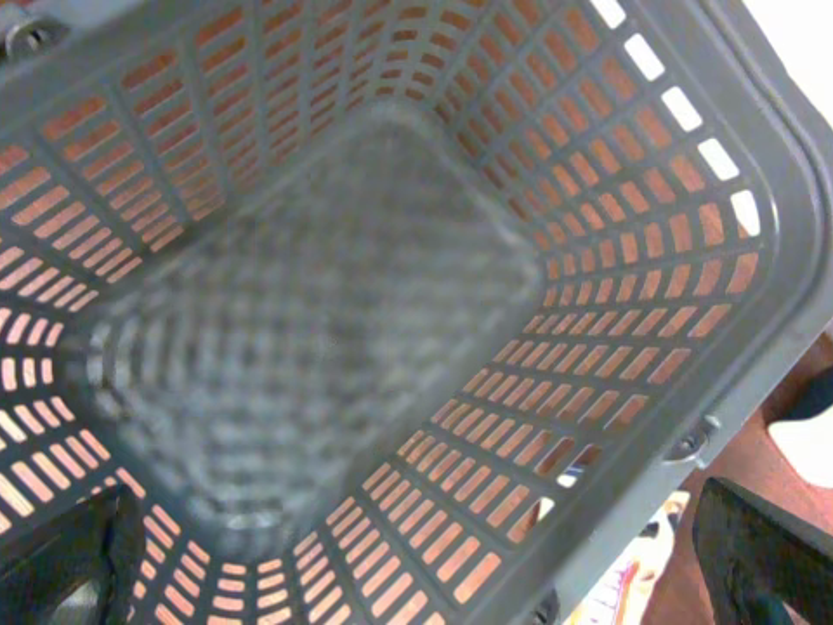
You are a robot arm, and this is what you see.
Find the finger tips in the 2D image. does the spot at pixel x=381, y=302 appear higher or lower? Higher.
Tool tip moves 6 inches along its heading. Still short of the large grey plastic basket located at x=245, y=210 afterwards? Yes.
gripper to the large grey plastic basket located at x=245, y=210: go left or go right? Left.
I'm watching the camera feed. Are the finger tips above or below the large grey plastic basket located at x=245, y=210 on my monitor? Below.
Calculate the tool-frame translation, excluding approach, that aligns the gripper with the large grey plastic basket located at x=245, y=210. 5.5 inches to the left; 1.9 inches down.
